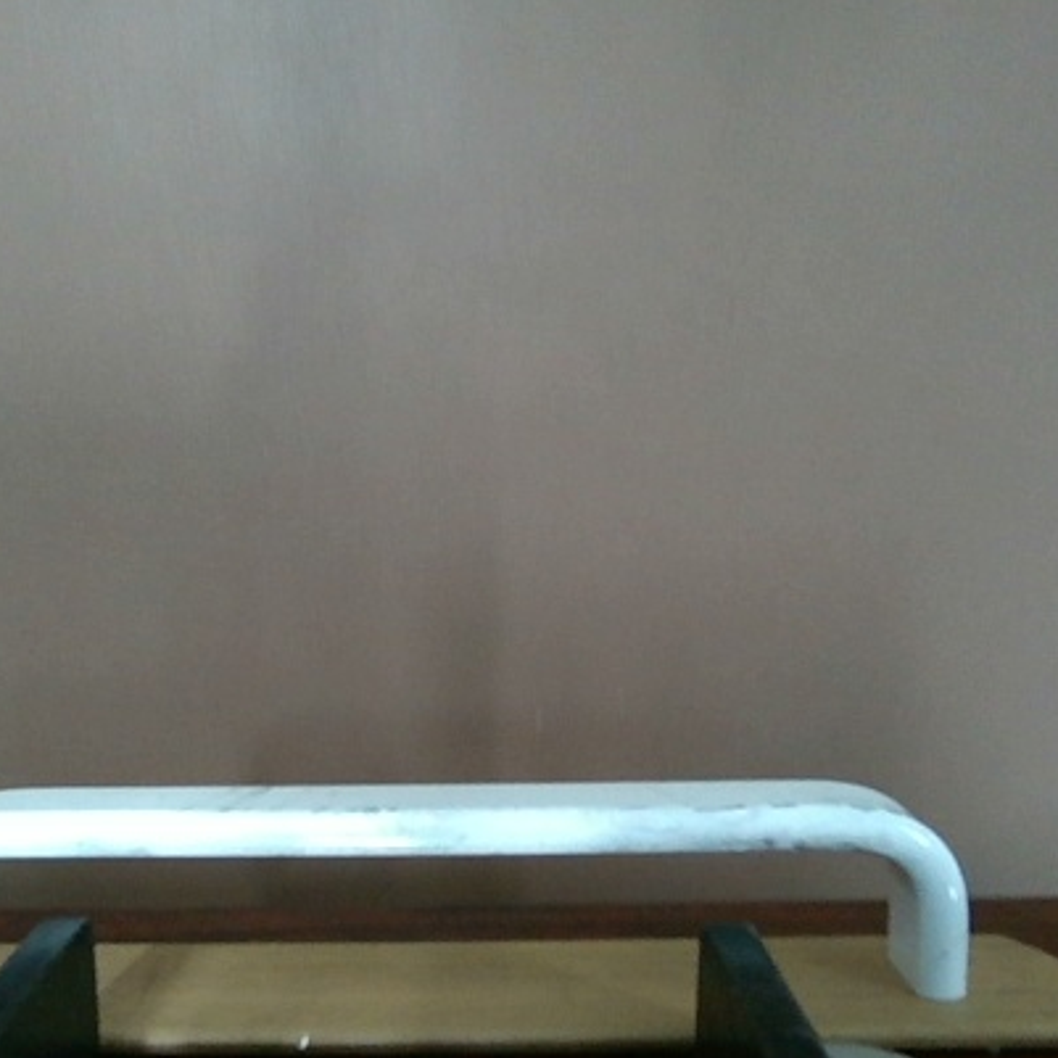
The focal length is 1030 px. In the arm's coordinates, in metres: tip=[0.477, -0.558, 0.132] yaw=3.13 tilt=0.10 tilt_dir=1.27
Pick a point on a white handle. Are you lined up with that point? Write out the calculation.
White handle: at (402, 824)
Going straight down, the gripper lands at: (395, 981)
Offset right in the picture ~ 0.002 m
Offset up in the picture ~ 0.023 m
Picture right, in the arm's axes = (cos(yaw), sin(yaw)) = (cos(3.13), sin(3.13)) = (-1.000, 0.012)
Picture up, in the arm's axes = (-sin(yaw), cos(yaw)) = (-0.012, -1.000)
Move = offset right * picture right + offset up * picture up = 0.002 * (-1.000, 0.012) + 0.023 * (-0.012, -1.000) = (-0.002, -0.023) m
Target = tip + move = (0.477, -0.558) + (-0.002, -0.023) = (0.475, -0.581) m
Distance to move = sqrt((-0.002)**2 + (-0.023)**2) = 0.023 m
Lined up (within 0.02 m)? 0.023 >= 0.02, so no
